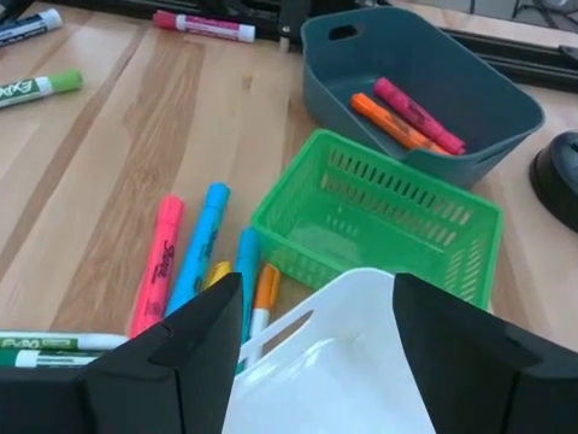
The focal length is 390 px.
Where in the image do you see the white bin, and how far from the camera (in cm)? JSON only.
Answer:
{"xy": [335, 363], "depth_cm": 25.1}

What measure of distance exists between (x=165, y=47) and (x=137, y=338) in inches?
17.28

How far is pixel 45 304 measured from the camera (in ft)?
0.813

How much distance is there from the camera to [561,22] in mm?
2680

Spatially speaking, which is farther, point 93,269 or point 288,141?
point 288,141

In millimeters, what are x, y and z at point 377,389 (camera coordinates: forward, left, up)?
(244, -55, -108)

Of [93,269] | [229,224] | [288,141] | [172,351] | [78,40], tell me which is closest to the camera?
[172,351]

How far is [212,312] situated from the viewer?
3.12 inches

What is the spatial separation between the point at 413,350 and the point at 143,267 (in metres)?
0.224

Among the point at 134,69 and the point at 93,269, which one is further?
the point at 134,69

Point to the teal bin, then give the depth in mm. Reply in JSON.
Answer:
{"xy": [497, 101], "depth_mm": 352}

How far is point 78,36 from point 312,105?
0.905ft

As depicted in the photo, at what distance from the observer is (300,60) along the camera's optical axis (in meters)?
0.458

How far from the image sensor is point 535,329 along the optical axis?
0.290m

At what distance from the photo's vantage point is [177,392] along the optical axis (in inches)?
2.29

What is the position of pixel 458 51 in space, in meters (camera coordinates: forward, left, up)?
(0.370, -0.160, 0.156)

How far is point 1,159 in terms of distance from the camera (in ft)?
1.021

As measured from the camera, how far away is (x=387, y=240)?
31.8cm

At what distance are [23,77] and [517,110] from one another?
460 millimetres
